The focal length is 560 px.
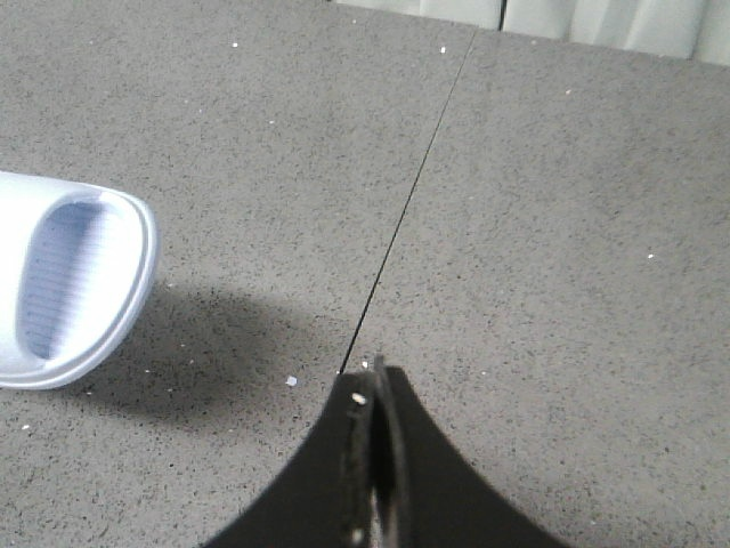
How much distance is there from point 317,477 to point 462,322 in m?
0.350

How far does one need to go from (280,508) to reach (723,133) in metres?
0.572

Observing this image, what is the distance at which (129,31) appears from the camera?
64.3 cm

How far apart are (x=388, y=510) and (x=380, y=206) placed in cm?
40.4

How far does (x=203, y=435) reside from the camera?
1.245 ft

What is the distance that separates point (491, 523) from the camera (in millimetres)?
64

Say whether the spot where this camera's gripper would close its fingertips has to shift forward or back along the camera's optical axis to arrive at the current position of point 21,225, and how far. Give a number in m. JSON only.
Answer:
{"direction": "forward", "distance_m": 0.164}

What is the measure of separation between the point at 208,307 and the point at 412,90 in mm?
297

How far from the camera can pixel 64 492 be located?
1.193ft

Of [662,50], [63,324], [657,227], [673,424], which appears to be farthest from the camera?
[662,50]

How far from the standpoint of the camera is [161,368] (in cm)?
40.8

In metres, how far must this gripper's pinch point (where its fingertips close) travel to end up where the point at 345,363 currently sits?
0.290

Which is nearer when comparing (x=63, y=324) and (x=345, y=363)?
(x=63, y=324)

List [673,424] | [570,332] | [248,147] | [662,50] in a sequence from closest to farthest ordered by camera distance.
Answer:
1. [673,424]
2. [570,332]
3. [248,147]
4. [662,50]

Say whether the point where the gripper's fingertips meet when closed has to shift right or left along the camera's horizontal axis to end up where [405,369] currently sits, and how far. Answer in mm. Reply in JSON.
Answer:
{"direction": "right", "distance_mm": 28}

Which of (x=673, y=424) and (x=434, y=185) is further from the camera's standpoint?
(x=434, y=185)

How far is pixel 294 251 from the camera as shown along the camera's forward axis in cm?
46.0

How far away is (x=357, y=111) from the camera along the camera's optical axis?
55.1 cm

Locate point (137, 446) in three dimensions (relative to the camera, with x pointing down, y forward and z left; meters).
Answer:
(0.124, 0.377, 0.149)

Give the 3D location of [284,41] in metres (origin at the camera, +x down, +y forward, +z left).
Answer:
(-0.240, 0.619, 0.084)

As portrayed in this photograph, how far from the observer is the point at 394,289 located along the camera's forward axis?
0.435 m

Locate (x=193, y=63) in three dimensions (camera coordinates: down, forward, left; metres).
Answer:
(-0.212, 0.605, 0.180)

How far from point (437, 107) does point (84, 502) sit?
0.435 m

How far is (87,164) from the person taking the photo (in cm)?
52.9

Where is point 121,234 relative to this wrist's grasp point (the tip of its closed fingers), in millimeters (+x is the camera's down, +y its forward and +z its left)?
(-47, 194, 135)

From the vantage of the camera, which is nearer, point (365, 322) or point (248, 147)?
point (365, 322)

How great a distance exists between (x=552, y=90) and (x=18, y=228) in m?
0.472
